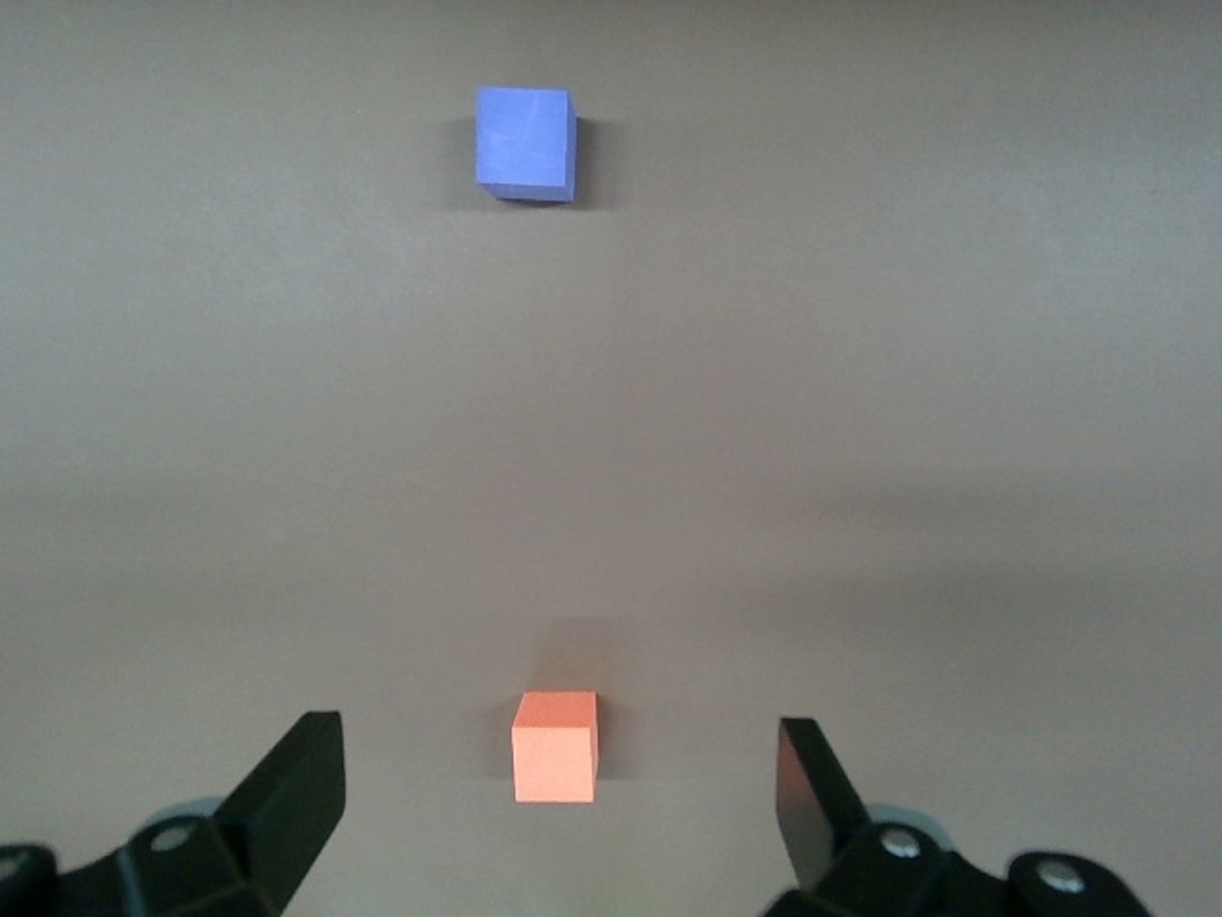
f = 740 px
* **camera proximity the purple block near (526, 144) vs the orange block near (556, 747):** The purple block
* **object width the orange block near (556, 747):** 6.6 centimeters
